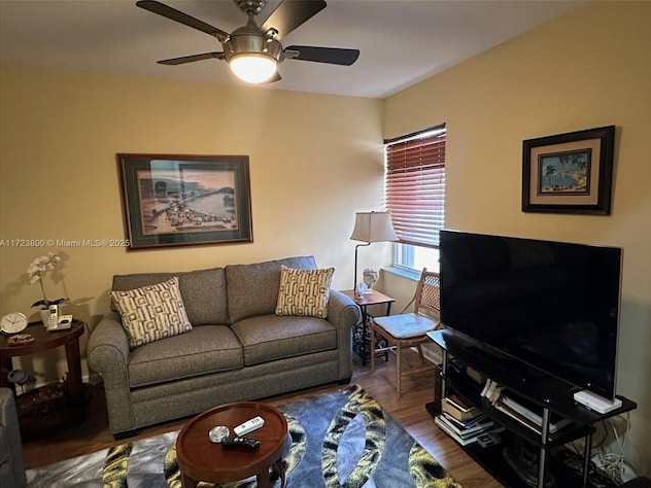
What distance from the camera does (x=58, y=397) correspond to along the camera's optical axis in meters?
2.69

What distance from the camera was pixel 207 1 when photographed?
6.19 feet

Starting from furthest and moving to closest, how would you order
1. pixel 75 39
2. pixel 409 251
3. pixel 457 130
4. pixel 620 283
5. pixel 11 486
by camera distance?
1. pixel 409 251
2. pixel 457 130
3. pixel 75 39
4. pixel 11 486
5. pixel 620 283

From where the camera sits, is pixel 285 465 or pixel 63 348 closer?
pixel 285 465

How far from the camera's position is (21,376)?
246 cm

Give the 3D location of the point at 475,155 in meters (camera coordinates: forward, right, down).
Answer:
(2.82, 1.14, -0.67)

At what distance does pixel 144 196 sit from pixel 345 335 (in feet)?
6.76

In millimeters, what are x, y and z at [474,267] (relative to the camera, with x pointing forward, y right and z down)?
(2309, 923, 144)

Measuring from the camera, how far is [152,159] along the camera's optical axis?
3.18 meters

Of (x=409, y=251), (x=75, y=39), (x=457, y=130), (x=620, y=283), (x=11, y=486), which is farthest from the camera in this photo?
(x=409, y=251)

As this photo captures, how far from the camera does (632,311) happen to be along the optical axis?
1910 millimetres

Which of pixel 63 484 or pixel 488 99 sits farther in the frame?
pixel 488 99

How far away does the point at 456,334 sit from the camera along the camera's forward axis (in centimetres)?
255

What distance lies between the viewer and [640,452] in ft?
6.28

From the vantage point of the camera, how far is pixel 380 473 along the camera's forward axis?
6.81ft

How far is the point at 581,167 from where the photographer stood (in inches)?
81.3

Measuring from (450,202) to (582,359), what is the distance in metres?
1.64

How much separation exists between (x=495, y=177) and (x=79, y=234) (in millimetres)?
3269

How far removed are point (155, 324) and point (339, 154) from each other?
2.35 meters

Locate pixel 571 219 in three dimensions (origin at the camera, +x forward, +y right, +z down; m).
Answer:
(2.15, 1.42, -0.14)

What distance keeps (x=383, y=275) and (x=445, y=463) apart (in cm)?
220

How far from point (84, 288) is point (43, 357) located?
0.63 m

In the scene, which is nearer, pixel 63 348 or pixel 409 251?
pixel 63 348
